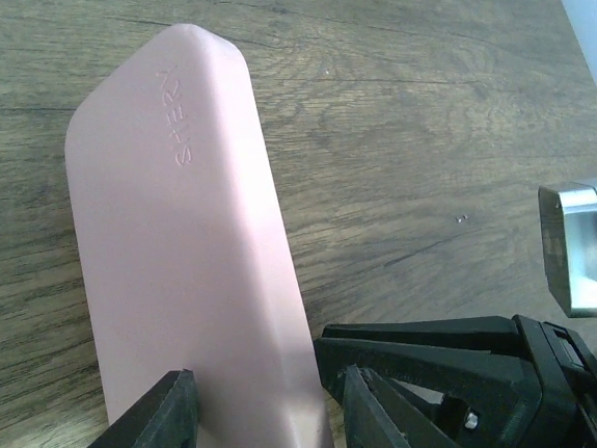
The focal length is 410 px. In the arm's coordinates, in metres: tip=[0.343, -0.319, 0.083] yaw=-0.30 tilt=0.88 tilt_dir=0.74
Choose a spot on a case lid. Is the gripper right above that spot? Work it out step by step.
Case lid: pixel (182, 220)
Spot straight below the gripper: (271, 393)
Error right in the image ≈ -0.023 m
Error up in the image ≈ 0.040 m
Image right, in the arm's axes = (cos(yaw), sin(yaw)) = (cos(-0.30), sin(-0.30)) = (0.955, -0.296)
Image up, in the arm's axes = (-sin(yaw), cos(yaw)) = (0.296, 0.955)
Move = error right · image right + error up · image up = -0.023 · (0.955, -0.296) + 0.040 · (0.296, 0.955) = (-0.010, 0.045) m
New position = tip + move = (0.343, -0.319) + (-0.010, 0.045) = (0.333, -0.274) m
Length of the move = √((-0.010)² + 0.045²) = 0.046 m
Lined up (within 0.02 m)? 0.046 ≥ 0.02, so no
